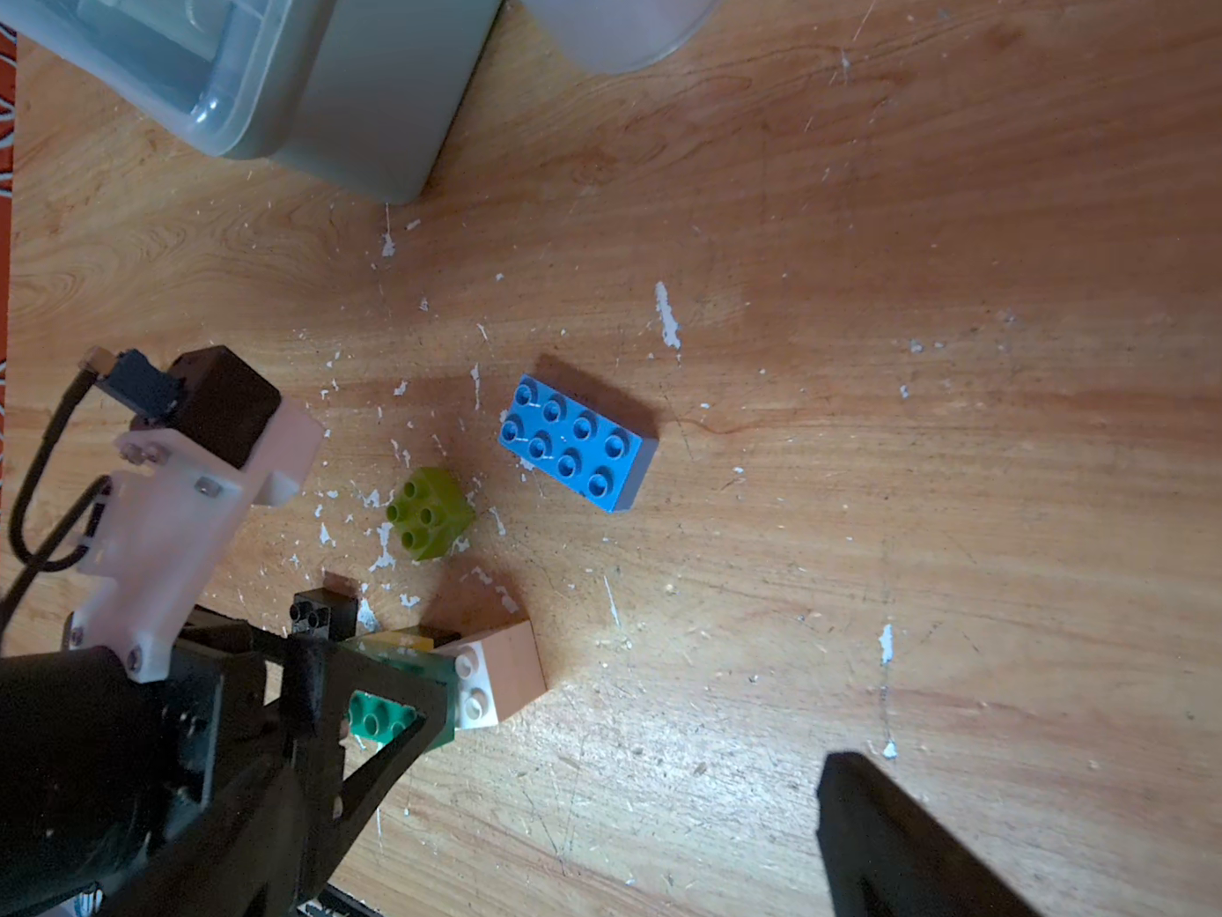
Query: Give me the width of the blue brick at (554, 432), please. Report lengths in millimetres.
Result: 31 millimetres
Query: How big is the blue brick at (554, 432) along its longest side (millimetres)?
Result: 66 millimetres
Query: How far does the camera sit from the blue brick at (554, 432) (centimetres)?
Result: 25.0 centimetres
